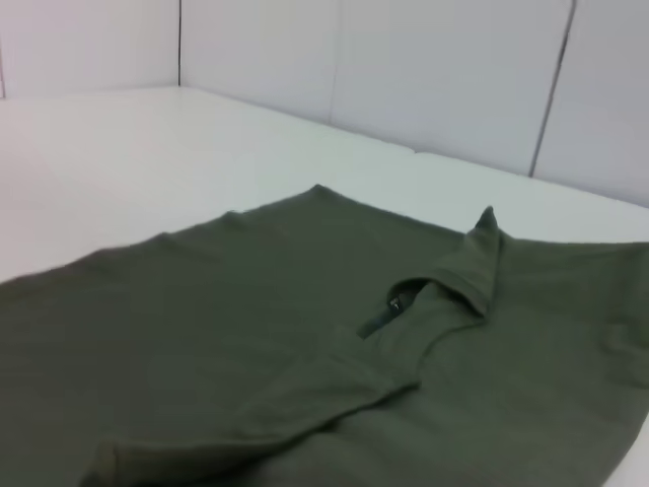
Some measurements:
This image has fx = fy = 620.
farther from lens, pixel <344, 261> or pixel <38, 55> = pixel <38, 55>
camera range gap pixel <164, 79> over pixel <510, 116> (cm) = 36.0
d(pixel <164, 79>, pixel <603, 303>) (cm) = 103.3
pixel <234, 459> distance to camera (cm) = 31.1
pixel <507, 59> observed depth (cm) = 92.0
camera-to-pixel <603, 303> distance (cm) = 53.0
